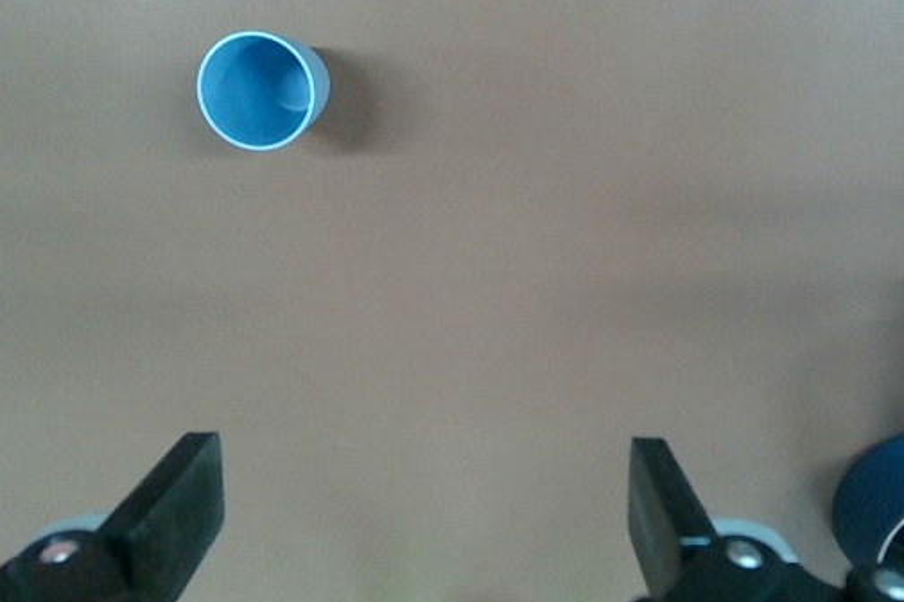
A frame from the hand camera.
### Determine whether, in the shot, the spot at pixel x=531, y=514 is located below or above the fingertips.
The spot at pixel x=531, y=514 appears below the fingertips in the shot.

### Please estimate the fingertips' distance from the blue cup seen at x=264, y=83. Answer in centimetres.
About 44.4 cm straight-line.

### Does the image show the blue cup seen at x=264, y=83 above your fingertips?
Yes.

